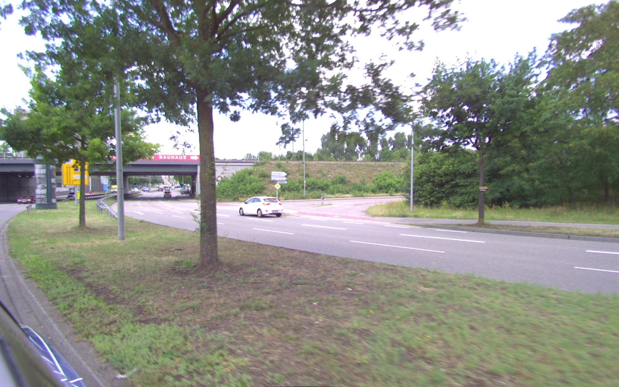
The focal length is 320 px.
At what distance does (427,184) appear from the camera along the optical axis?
2766 cm

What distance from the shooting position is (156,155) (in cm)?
1343

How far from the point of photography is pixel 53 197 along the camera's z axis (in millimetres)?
29187

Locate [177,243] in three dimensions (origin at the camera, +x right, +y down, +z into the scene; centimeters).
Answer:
(-402, 156, 1016)

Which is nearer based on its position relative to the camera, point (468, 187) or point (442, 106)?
point (442, 106)

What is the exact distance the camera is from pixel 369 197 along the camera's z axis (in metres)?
51.7

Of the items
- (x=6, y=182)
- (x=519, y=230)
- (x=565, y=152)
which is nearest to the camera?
(x=519, y=230)

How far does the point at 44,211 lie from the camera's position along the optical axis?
2843 centimetres

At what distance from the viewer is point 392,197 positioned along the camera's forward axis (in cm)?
5297

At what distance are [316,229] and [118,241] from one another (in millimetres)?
9110

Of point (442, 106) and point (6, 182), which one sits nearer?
point (442, 106)

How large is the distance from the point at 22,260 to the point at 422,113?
8731 millimetres

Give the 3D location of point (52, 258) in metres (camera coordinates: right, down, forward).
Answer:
(-5.84, 1.47, 7.43)

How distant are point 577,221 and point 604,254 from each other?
9.00 m

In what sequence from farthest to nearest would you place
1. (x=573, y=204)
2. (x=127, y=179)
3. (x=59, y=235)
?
(x=127, y=179) → (x=573, y=204) → (x=59, y=235)

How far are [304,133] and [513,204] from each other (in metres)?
24.6

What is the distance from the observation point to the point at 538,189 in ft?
70.4

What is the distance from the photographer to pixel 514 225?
16.4m

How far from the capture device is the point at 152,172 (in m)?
57.2

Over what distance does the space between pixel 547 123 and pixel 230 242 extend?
12.9 m

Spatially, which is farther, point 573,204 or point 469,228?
point 573,204

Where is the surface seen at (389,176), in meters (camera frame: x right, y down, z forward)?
(16.13, -2.90, 60.76)

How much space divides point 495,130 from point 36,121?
716 inches
